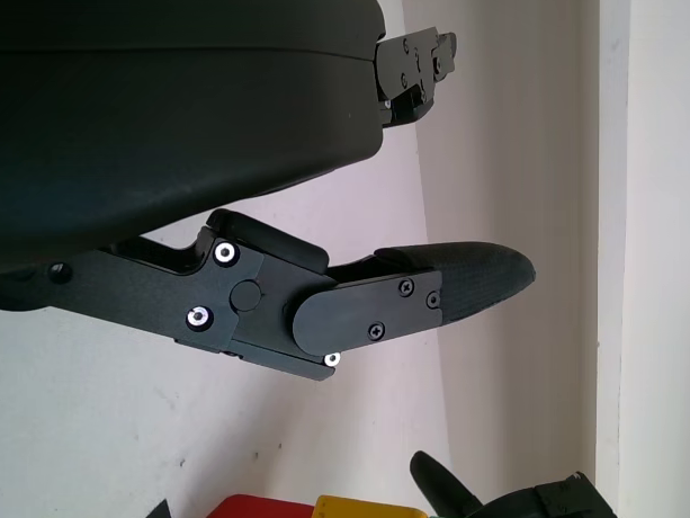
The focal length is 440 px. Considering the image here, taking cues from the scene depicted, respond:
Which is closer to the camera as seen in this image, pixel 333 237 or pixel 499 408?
pixel 333 237

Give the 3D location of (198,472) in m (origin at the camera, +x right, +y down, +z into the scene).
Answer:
(-0.055, 0.080, 0.165)

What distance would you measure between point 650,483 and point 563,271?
0.22 meters

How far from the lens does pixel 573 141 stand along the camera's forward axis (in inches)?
12.51

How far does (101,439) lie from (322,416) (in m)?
0.13

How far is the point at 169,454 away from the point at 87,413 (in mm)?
37

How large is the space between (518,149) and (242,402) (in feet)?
0.92

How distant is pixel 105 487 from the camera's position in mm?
134

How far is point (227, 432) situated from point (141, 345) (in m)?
0.06

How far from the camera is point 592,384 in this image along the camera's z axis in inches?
13.99

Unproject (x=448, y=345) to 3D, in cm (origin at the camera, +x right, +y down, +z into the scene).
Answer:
(9.7, 8.1, 41.7)

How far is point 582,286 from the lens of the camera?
344mm

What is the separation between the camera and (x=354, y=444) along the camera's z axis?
0.27m

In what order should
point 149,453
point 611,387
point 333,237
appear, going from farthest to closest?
point 611,387
point 333,237
point 149,453

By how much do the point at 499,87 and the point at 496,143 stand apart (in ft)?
0.14

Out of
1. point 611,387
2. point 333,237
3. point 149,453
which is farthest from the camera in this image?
point 611,387

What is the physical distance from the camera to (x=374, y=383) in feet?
0.96

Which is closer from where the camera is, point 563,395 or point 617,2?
point 617,2

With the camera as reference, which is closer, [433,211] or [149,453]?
[149,453]

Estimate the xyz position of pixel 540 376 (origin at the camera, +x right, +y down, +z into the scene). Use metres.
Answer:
(0.174, 0.104, 0.392)

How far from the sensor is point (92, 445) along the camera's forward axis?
0.428 feet

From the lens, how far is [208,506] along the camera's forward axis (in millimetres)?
169

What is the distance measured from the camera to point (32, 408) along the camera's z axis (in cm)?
11.6
